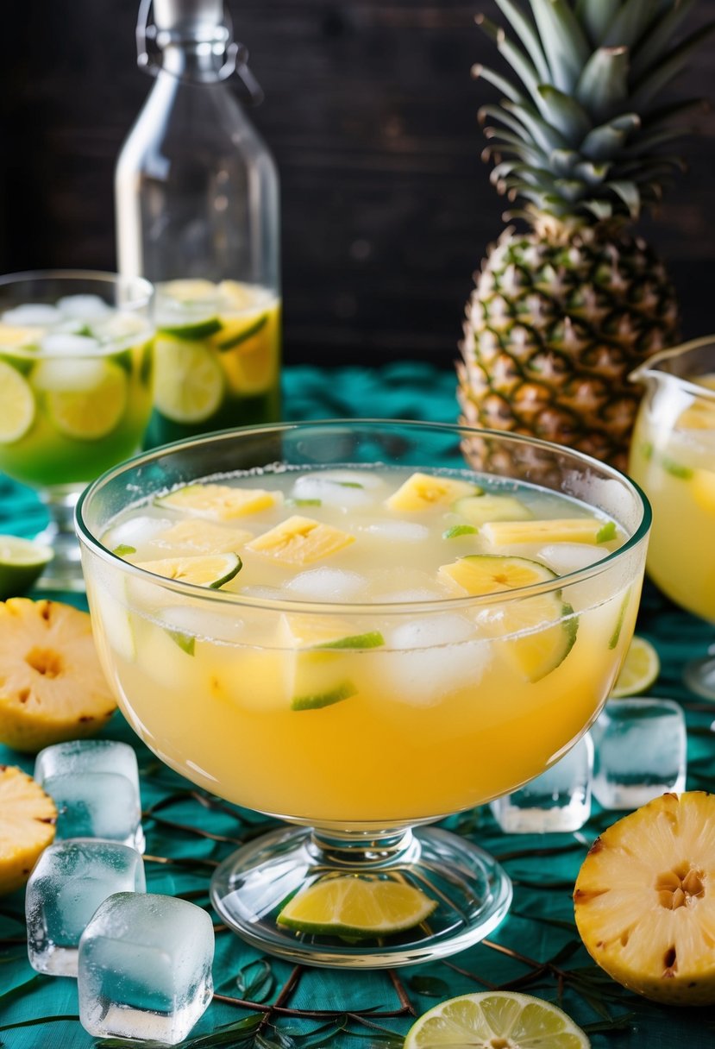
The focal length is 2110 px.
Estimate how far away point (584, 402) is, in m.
1.00
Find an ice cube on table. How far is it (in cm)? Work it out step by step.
Position in the image: (73, 897)
Endpoints: (29, 963), (111, 841)
Size in pixels = √((111 − 29)² + (963 − 841)²) = 147 px
True size ≈ 4.8 cm
Depth = focal length × true size ÷ size in pixels = 2110 × 4.8 ÷ 147 = 68.9 cm
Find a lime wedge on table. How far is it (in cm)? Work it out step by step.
Position in the image: (356, 907)
Endpoints: (279, 913), (436, 906)
Size in pixels = √((436 − 279)² + (913 − 906)²) = 157 px
True size ≈ 5.3 cm
Depth = focal length × true size ÷ size in pixels = 2110 × 5.3 ÷ 157 = 71.2 cm
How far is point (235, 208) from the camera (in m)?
1.12
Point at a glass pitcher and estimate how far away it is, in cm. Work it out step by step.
Position in the image: (682, 480)
Endpoints: (673, 348), (695, 691)
Size in pixels = √((695 − 673)² + (691 − 348)²) = 344 px
True size ≈ 14.3 cm
Depth = focal length × true size ÷ size in pixels = 2110 × 14.3 ÷ 344 = 87.7 cm
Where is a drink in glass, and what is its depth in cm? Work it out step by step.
Position in the image: (363, 649)
Endpoints: (95, 615), (614, 678)
Size in pixels = √((614 − 95)² + (678 − 615)²) = 523 px
True size ≈ 17.0 cm
Depth = focal length × true size ÷ size in pixels = 2110 × 17.0 ÷ 523 = 68.6 cm
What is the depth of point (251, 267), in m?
1.13
